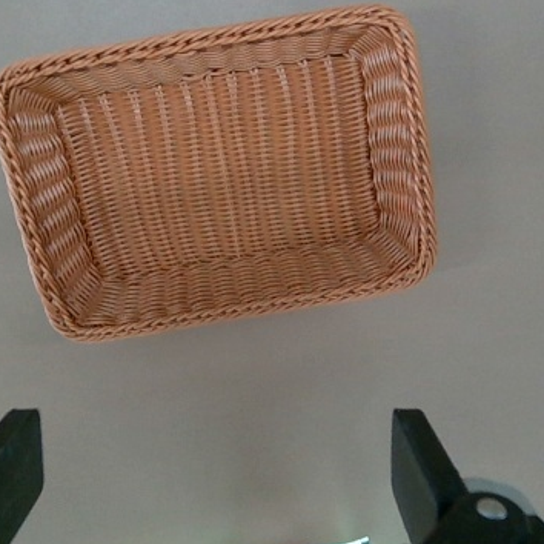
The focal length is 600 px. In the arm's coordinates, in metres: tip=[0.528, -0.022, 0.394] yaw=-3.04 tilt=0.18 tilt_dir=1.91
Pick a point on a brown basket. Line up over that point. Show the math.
Brown basket: pixel (205, 175)
Going straight down, the gripper lands at: (224, 154)
Offset right in the picture ≈ -0.018 m
Offset up in the picture ≈ -0.019 m
Picture right, in the arm's axes = (cos(yaw), sin(yaw)) = (cos(-3.04), sin(-3.04)) = (-0.995, -0.101)
Picture up, in the arm's axes = (-sin(yaw), cos(yaw)) = (0.101, -0.995)
Move = offset right * picture right + offset up * picture up = -0.018 * (-0.995, -0.101) + (-0.019) * (0.101, -0.995) = (0.016, 0.021) m
Target = tip + move = (0.528, -0.022) + (0.016, 0.021) = (0.544, -0.001) m
Distance to move = sqrt(0.016^2 + 0.021^2) = 0.026 m
Already lined up (within 0.02 m)? 0.026 >= 0.02, so no
